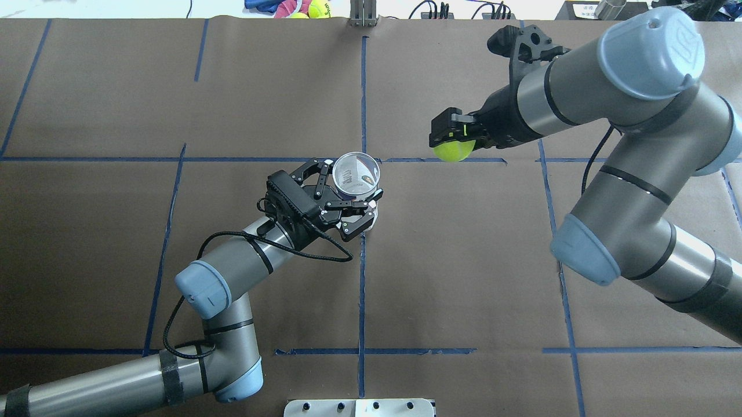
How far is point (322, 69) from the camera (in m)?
0.98
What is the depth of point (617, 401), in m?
0.73
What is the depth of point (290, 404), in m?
0.71
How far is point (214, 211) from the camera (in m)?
0.85
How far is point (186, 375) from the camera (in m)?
0.57
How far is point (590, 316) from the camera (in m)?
0.79
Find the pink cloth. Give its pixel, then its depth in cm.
(287, 7), 116.4 cm
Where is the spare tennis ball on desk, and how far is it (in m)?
(317, 8), 1.115 m
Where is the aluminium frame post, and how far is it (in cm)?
(363, 13), 99.2 cm
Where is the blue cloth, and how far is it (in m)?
(271, 6), 1.170 m
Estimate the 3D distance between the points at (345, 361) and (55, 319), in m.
0.55
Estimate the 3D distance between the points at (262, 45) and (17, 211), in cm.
64.5
